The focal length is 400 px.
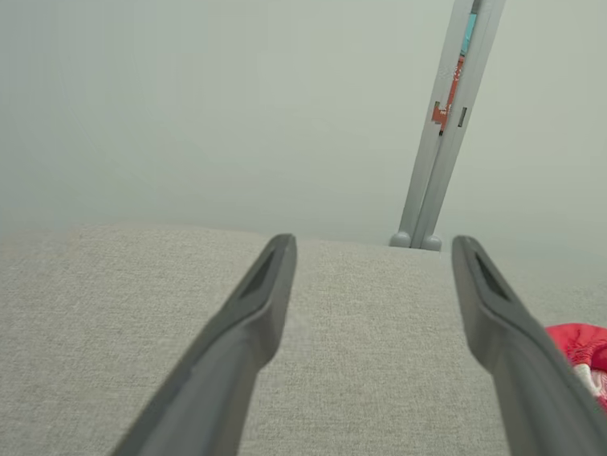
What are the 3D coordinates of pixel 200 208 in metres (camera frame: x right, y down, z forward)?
(-0.188, -0.036, 0.761)

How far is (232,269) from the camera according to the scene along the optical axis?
38.2cm

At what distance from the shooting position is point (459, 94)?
0.644 metres

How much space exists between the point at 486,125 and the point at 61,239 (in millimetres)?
649

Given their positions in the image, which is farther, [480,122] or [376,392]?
[480,122]

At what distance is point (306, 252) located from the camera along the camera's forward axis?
1.406 ft

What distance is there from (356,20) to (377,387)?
1.797ft

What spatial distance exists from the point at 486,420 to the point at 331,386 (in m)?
0.108

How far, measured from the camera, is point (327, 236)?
778 mm

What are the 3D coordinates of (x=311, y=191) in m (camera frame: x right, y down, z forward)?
(0.016, -0.068, 0.735)

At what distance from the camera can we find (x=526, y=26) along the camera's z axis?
0.588 meters

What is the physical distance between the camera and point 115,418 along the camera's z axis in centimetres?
24.1

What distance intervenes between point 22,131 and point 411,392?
0.750 m

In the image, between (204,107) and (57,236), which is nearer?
(57,236)

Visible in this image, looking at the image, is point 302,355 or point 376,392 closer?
point 376,392

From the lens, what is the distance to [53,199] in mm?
763

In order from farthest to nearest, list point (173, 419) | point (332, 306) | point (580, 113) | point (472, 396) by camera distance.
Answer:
point (580, 113) > point (332, 306) > point (472, 396) > point (173, 419)

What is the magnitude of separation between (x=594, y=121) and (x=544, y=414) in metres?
0.803

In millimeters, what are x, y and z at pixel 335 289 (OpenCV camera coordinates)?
(30, 58, 365)

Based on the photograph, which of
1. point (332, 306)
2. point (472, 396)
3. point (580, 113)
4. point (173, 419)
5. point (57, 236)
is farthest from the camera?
point (580, 113)

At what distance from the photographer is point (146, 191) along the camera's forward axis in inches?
29.52

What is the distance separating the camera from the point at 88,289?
13.54 inches

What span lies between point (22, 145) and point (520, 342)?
33.22 inches
